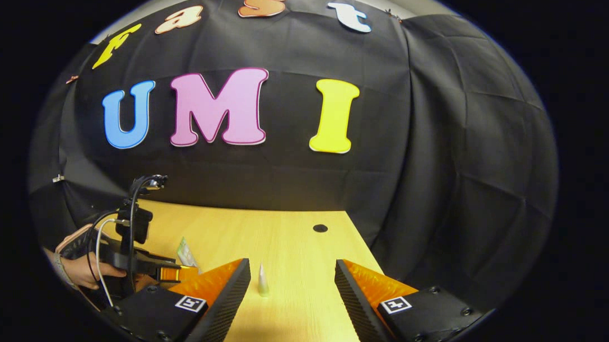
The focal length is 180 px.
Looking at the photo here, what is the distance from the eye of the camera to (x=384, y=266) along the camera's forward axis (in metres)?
0.75

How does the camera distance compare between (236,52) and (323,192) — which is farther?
(323,192)

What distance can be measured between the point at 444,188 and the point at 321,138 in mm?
555

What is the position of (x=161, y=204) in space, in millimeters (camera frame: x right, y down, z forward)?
(-683, 171, 642)

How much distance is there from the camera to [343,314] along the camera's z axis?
262mm

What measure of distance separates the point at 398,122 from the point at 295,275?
75.8cm

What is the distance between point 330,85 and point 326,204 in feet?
1.76

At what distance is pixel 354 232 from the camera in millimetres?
607

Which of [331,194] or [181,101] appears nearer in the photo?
[181,101]

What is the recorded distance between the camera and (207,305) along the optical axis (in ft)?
0.18

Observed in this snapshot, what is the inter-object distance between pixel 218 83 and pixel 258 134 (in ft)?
0.85

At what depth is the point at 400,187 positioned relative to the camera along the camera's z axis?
0.76 meters

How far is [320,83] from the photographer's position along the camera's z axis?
56.7cm

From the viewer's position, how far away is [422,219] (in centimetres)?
64.1

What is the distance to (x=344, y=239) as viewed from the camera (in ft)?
1.83

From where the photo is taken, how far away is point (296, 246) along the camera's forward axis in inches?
20.36

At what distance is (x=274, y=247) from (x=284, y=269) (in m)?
0.11

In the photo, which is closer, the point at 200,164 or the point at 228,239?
the point at 228,239

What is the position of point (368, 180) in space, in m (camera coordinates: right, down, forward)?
(0.274, 0.043, 0.730)

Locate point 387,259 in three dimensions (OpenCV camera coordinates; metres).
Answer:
(0.443, 0.503, 0.744)

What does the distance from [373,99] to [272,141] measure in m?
0.44
